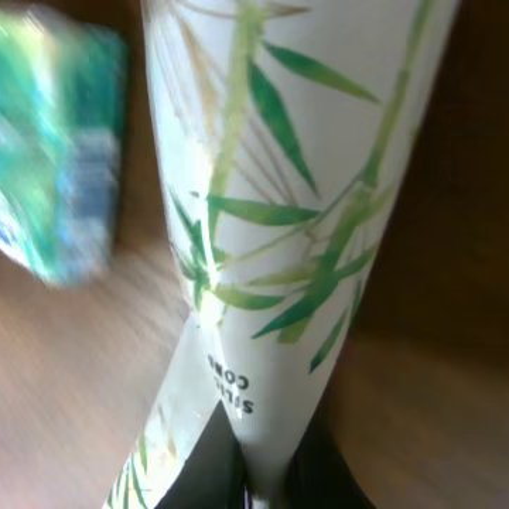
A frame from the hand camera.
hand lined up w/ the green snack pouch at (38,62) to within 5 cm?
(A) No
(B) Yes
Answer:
A
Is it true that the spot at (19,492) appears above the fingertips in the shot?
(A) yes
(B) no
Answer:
B
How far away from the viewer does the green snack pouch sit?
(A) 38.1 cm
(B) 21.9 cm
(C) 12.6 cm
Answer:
C
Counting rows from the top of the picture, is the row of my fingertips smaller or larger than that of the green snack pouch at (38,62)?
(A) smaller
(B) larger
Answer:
B
